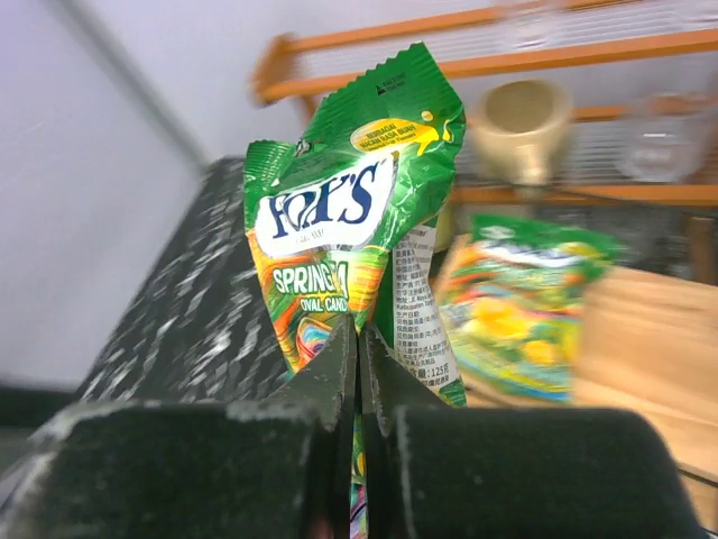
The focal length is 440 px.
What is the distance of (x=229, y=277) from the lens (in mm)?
766

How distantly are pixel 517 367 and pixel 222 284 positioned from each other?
55.9 cm

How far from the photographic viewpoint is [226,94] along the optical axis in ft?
2.66

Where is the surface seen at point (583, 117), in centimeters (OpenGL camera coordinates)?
(25.4, 18.0, -50.1)

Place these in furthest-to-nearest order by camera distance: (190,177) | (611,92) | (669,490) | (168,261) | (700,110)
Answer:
1. (190,177)
2. (168,261)
3. (611,92)
4. (700,110)
5. (669,490)

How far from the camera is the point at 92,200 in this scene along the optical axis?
786mm

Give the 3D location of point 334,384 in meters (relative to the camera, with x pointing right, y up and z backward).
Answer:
(-0.006, -0.023, -0.090)

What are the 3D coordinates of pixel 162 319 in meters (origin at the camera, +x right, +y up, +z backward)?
(-0.350, -0.078, -0.761)

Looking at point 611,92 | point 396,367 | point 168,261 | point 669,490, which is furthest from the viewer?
point 168,261

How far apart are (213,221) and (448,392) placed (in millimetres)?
800

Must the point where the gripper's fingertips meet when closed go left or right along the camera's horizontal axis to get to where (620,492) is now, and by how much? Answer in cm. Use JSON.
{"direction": "right", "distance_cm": 2.0}

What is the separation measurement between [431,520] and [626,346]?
387mm

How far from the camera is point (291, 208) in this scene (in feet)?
0.54

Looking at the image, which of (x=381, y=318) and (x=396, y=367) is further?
(x=381, y=318)

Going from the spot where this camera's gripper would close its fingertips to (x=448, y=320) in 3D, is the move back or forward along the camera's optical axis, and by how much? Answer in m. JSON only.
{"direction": "forward", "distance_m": 0.229}

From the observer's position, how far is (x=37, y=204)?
2.313ft

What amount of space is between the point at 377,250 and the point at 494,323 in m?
0.27

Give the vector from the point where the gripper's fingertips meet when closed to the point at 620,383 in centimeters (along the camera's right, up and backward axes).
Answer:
(20.2, -6.6, -19.0)

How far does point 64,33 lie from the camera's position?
713 millimetres

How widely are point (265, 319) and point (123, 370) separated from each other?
0.858ft

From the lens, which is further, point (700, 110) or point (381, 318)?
point (700, 110)

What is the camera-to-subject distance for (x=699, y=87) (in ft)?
1.42

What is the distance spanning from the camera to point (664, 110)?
41.8cm

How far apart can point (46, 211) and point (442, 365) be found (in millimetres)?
806

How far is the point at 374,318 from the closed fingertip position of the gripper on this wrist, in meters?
0.01

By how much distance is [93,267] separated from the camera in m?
0.80

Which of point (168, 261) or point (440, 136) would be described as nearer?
point (440, 136)
